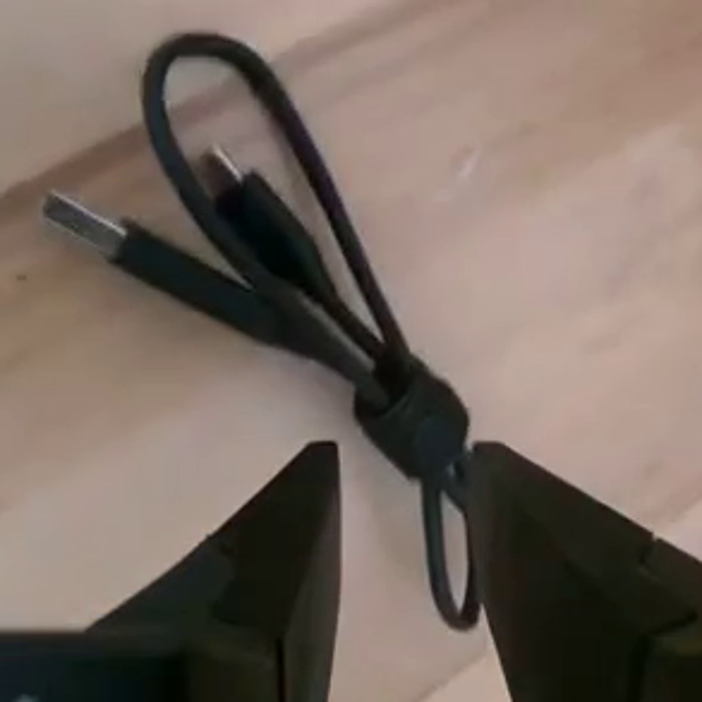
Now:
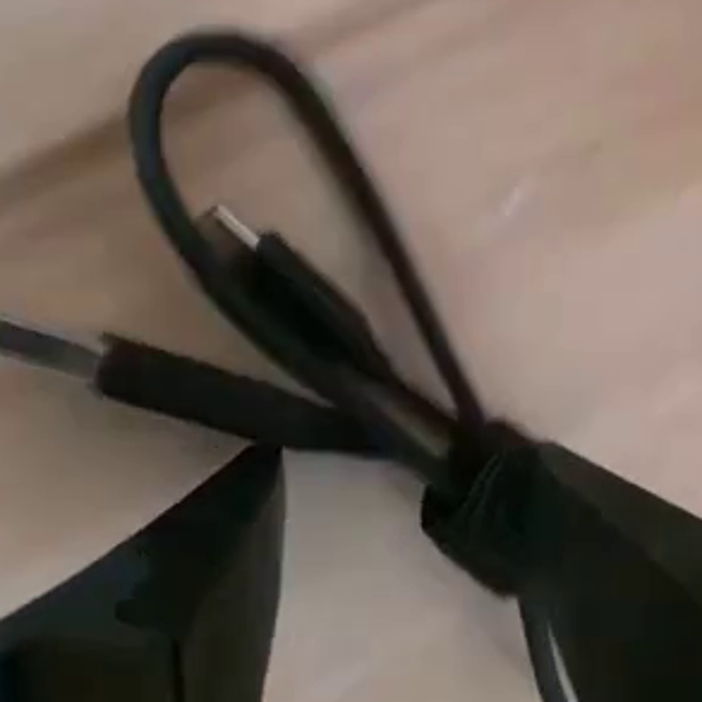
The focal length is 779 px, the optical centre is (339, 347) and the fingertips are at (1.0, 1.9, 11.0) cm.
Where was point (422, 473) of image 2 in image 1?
[353, 379]
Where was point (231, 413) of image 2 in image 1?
[214, 306]
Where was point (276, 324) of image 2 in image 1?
[244, 245]
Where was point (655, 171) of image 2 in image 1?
[561, 149]
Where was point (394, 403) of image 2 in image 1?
[333, 320]
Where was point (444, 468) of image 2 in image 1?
[373, 380]
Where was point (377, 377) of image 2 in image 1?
[318, 296]
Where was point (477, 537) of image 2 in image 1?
[398, 437]
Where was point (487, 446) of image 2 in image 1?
[409, 372]
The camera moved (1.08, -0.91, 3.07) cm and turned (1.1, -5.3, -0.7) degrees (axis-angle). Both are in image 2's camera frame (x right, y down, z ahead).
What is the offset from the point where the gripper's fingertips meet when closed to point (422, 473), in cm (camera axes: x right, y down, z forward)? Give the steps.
Match in image 1: (353, 379)
Lens distortion: small
Corrected for the turn = (353, 379) rotated by (-1.1, 5.3, 0.7) degrees = (425, 395)
Disparity in y = 395 − 473 = -78 px
Pixels from centre = 395 − 347 = 48 px
Depth = (focal length × move down − pixels from centre × move ahead) ÷ disparity = (779 × (-0.91) − 48 × 3.07) ÷ (-78) = (-708.89 − 147.36) ÷ (-78) = -856.25 ÷ (-78) = 11.0 cm
Right of the camera = (x − centre x) × depth ÷ focal length = (422 − 339) × 11.0 ÷ 779 = 1.2 cm
Down from the camera = (y − centre y) × depth ÷ focal length = (473 − 347) × 11.0 ÷ 779 = 1.8 cm
From the fingertips = (right, down, depth) − fingertips = (1.2, 1.8, 11.0) − (1.0, 1.9, 11.0) = (0.2, -0.1, 0.0) cm
Between the fingers? yes
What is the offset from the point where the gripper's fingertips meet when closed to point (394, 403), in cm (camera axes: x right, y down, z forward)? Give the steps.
Match in image 1: (333, 320)
Lens distortion: small
Corrected for the turn = (333, 320) rotated by (-1.1, 5.3, 0.7) degrees = (405, 335)
Disparity in y = 335 − 403 = -68 px
Pixels from centre = 335 − 347 = -12 px
Depth = (focal length × move down − pixels from centre × move ahead) ÷ disparity = (779 × (-0.91) − (-12) × 3.07) ÷ (-68) = (-708.89 − (-36.84)) ÷ (-68) = -672.05 ÷ (-68) = 9.9 cm
Right of the camera = (x − centre x) × depth ÷ focal length = (394 − 339) × 9.9 ÷ 779 = 0.7 cm
Down from the camera = (y − centre y) × depth ÷ focal length = (403 − 347) × 9.9 ÷ 779 = 0.7 cm
From the fingertips = (right, down, depth) − fingertips = (0.7, 0.7, 9.9) − (1.0, 1.9, 11.0) = (-0.3, -1.2, -1.1) cm
Between the fingers? maybe
